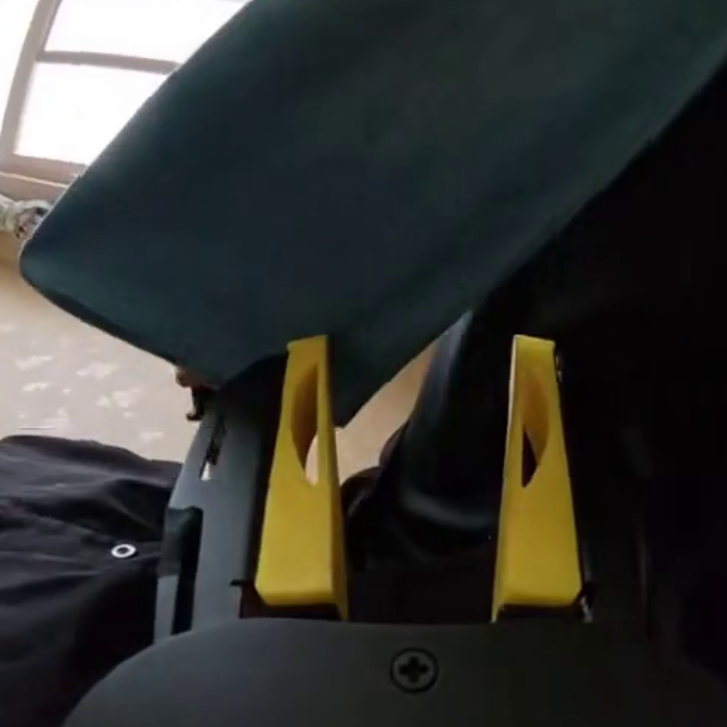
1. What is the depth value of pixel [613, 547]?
6.0 cm
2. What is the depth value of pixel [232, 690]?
4.4 cm
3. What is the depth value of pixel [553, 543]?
6.3 cm
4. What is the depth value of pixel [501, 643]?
4.6 cm
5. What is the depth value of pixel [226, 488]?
7.9 cm
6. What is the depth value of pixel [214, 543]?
6.9 cm
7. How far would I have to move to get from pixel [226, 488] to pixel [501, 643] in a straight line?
5.7 cm
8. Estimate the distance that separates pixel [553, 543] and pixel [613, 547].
1.1 cm
